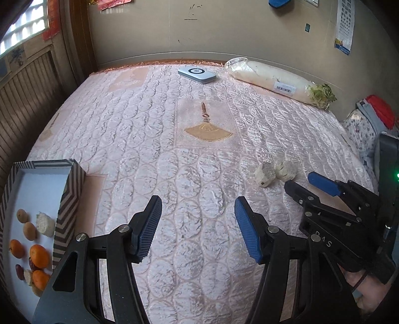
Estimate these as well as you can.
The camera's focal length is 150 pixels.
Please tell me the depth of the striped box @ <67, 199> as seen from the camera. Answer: about 5 inches
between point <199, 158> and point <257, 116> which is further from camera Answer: point <257, 116>
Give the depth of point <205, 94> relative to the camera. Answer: about 12 inches
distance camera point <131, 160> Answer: about 8 inches
